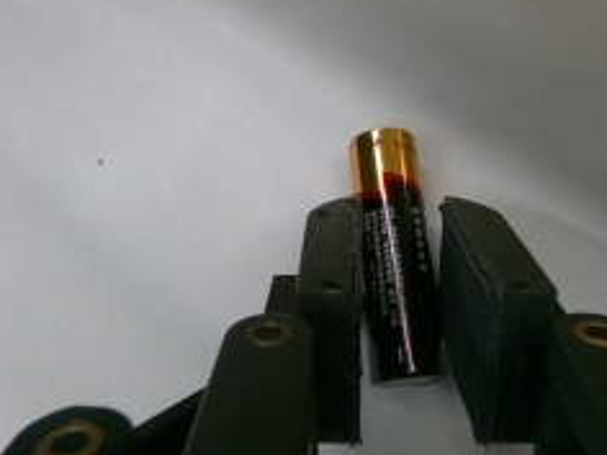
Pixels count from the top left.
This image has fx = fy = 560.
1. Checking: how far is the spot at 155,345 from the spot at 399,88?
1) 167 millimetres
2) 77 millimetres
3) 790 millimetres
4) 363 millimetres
2)
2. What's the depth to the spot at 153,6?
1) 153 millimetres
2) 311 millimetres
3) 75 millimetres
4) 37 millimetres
1)
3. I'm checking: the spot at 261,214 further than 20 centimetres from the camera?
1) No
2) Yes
1)
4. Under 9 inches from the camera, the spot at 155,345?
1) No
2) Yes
2)
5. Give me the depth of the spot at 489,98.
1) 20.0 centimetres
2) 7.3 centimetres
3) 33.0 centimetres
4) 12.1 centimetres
4)
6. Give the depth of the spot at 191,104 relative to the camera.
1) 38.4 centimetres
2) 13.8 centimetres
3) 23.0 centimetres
2)
